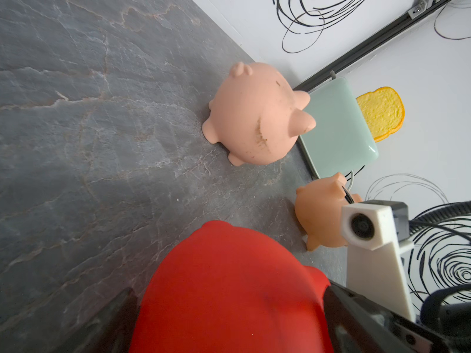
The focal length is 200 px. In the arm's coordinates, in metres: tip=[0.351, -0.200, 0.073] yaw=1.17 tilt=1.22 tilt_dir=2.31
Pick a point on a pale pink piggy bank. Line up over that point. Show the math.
Pale pink piggy bank: pixel (257, 120)
Going straight down, the gripper lands at: (229, 290)
Offset right in the picture ~ 0.048 m
Offset up in the picture ~ 0.150 m
Picture right, in the arm's axes = (cos(yaw), sin(yaw)) = (cos(1.17), sin(1.17)) = (0.390, 0.921)
Picture up, in the arm's axes = (-sin(yaw), cos(yaw)) = (-0.921, 0.390)
Move = offset right * picture right + offset up * picture up = 0.048 * (0.390, 0.921) + 0.150 * (-0.921, 0.390) = (-0.119, 0.103) m
Goal = tip + move = (0.351, -0.200) + (-0.119, 0.103) = (0.232, -0.097) m
Distance to move = sqrt((-0.119)**2 + 0.103**2) = 0.157 m
Lined up to begin with (within 0.02 m)? 0.157 >= 0.02, so no
